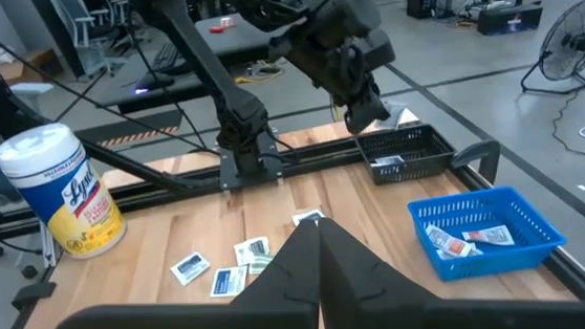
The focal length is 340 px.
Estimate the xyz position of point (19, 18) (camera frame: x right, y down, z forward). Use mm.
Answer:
(-3517, -1882, 4299)

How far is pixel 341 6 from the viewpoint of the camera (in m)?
0.393

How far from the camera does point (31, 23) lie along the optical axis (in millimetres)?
4336

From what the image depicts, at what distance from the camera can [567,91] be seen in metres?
2.480

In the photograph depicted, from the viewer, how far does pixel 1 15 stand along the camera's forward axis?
13.912 ft

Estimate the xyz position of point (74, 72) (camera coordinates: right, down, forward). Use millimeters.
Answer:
(-2957, -1245, 4541)

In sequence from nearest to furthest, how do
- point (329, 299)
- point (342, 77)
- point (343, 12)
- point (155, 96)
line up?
point (329, 299), point (343, 12), point (342, 77), point (155, 96)

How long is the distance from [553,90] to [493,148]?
2.514m

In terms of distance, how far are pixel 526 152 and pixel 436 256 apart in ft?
6.458

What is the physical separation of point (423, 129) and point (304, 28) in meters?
0.355

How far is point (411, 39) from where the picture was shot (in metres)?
4.033

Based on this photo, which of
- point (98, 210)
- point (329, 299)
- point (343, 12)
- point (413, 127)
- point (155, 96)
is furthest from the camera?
point (155, 96)

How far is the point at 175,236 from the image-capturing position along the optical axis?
0.586m

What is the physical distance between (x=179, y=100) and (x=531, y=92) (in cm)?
263.2

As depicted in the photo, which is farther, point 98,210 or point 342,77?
point 98,210

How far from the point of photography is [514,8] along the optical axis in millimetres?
3596

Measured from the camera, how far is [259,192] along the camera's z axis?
25.77 inches

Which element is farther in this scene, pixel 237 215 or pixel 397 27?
pixel 397 27

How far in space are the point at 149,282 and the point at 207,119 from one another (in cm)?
257.4

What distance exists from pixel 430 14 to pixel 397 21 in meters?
0.414

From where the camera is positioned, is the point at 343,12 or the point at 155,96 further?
the point at 155,96

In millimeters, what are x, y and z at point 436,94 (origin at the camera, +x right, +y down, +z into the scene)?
(1162, -560, 2776)

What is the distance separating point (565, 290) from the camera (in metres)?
0.407
